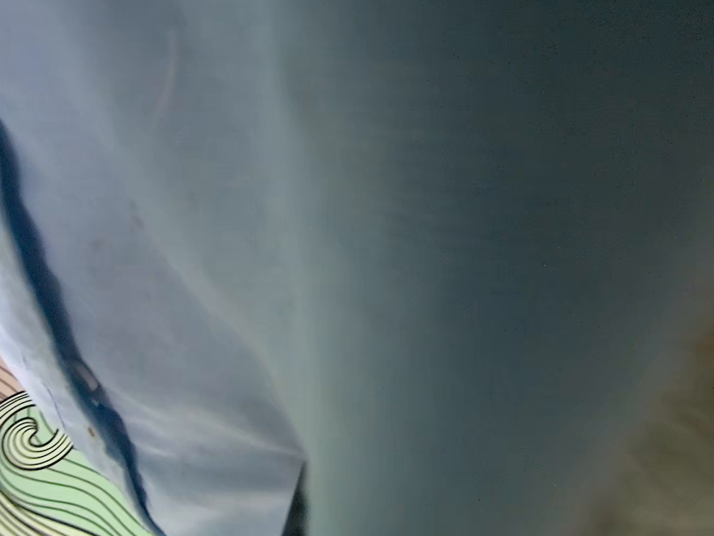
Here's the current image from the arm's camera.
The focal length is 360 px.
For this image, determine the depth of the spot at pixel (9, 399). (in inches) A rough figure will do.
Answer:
19 in.
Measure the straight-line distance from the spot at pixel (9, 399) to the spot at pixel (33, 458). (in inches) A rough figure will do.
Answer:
4 in.
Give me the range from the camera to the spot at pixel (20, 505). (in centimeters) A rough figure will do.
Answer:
44 cm.
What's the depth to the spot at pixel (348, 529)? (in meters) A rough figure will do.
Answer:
0.07 m.
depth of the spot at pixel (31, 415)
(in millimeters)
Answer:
490 mm.
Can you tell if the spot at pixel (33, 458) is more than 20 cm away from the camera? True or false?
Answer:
True.
